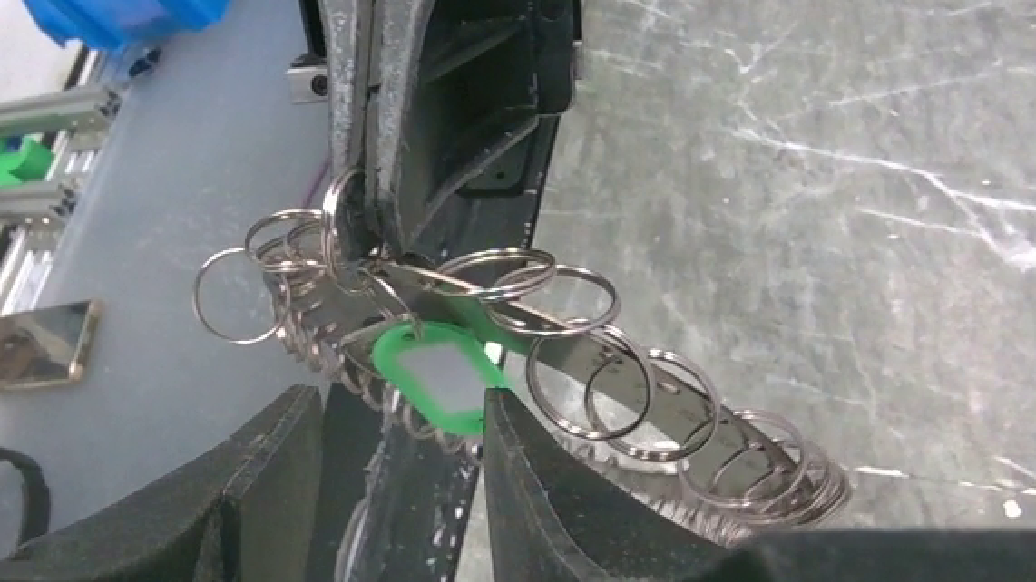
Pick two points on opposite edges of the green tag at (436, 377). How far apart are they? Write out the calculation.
Actual size ≈ 1.8 cm
Edges: (412, 403), (475, 337)
Size in pixels = sqrt((475 - 412)^2 + (403 - 337)^2) = 91 px
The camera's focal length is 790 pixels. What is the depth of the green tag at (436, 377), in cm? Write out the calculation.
Distance from the camera = focal length * actual size / size in pixels = 790 * 1.8 / 91 = 15.6 cm
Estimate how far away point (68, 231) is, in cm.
77.8
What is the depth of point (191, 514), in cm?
8.4
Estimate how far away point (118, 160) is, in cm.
78.7
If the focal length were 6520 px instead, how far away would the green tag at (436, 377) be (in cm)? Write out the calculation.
Distance from the camera = focal length * actual size / size in pixels = 6520 * 1.8 / 91 = 129.0 cm
